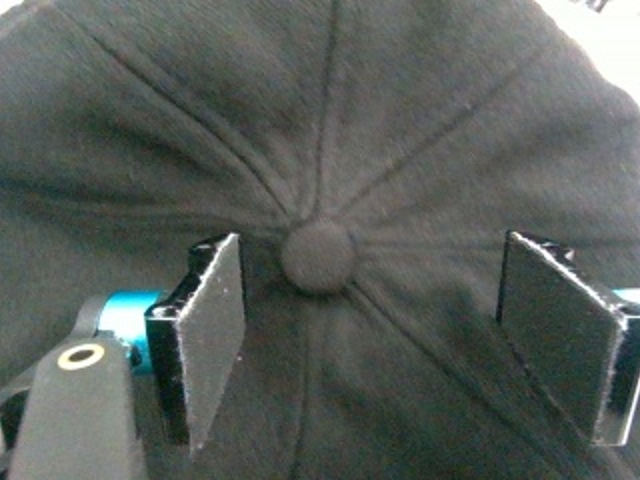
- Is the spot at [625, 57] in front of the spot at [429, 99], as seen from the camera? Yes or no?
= No
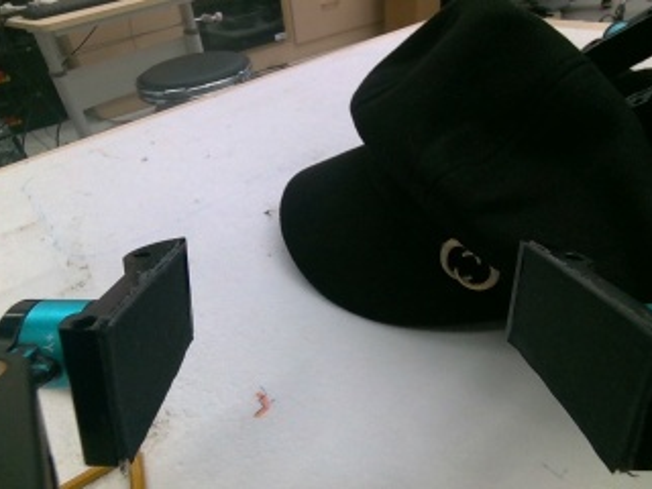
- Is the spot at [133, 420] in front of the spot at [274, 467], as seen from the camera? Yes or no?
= Yes
